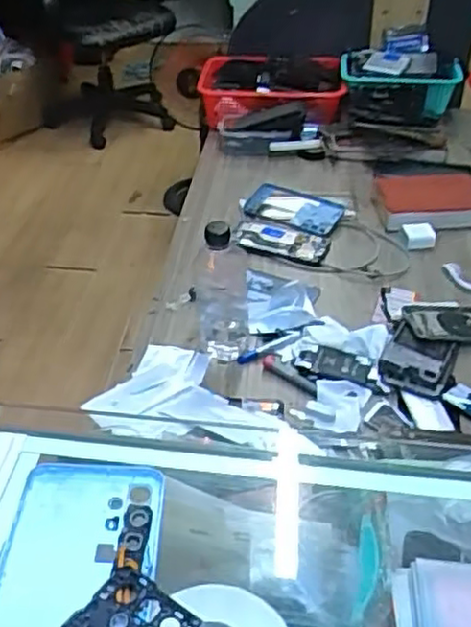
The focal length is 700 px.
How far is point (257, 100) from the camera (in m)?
1.38
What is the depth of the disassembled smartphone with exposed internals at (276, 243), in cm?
110.5
